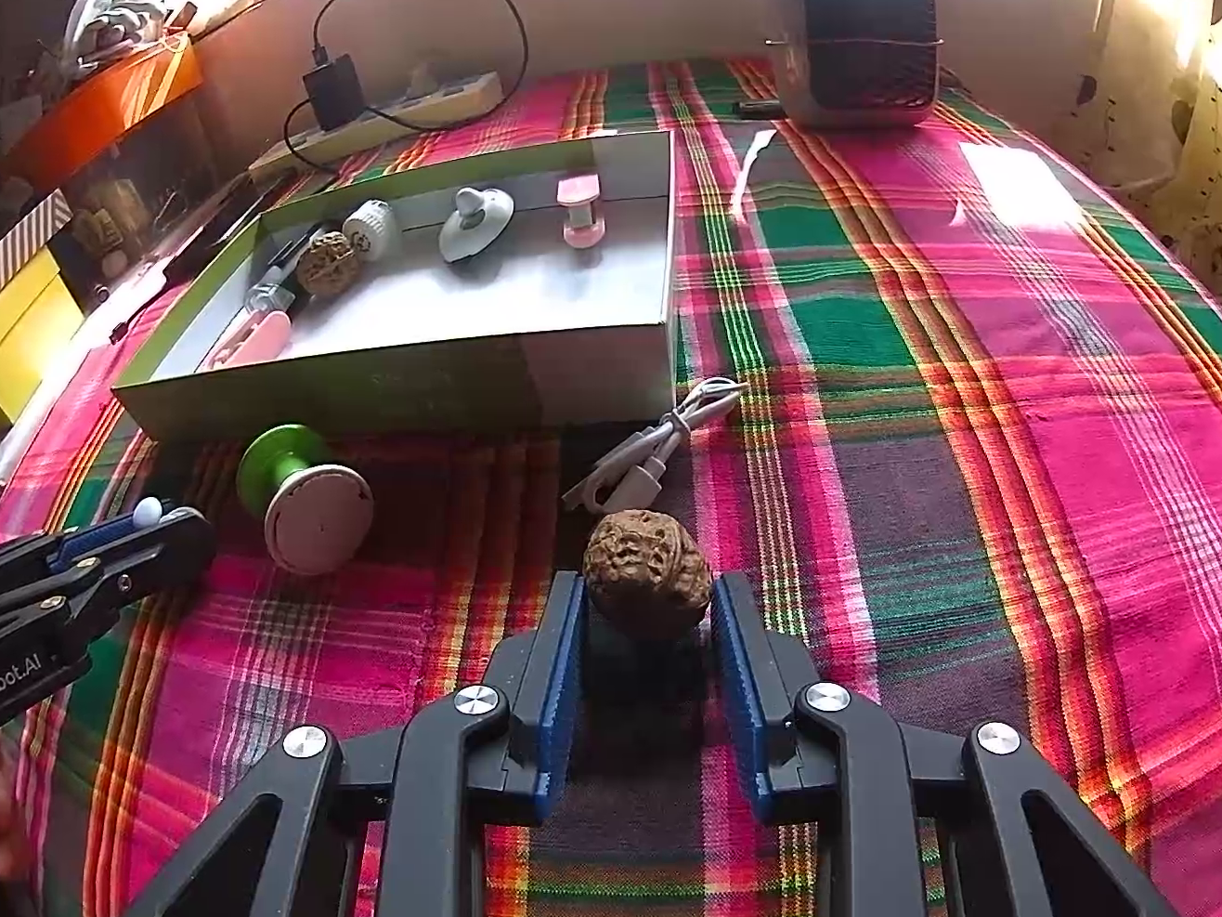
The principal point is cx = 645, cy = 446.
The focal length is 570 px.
- camera frame is x right, y down, z forward. where is the small heater, in centimeters?
= 12.8, -24.1, 26.2
- Measured from the camera, what are the coordinates of the pink clip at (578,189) along x right, y down, z forward? Please use centimeters.
= -2.7, -10.7, 22.1
- Give the brown wrinkled walnut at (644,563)'s coordinates in the camera frame, in centimeters, with axes x right, y down, z forward.
= 0.0, 2.3, 11.3
